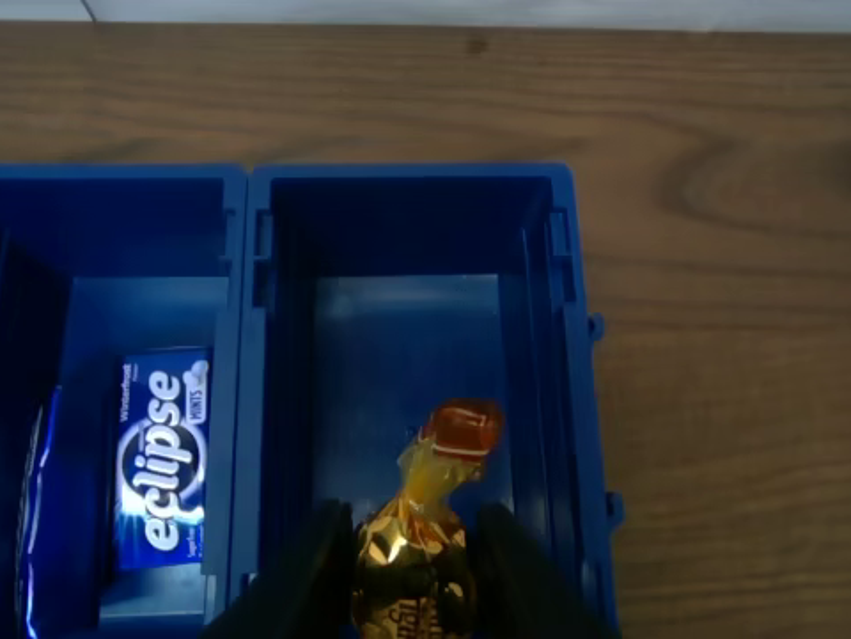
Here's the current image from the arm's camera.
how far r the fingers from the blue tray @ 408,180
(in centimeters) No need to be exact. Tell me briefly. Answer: Distance is 11 cm.
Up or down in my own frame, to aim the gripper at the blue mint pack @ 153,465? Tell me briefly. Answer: Move the gripper down.
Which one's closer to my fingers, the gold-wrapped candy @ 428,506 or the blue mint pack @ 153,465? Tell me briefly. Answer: Go with the gold-wrapped candy.
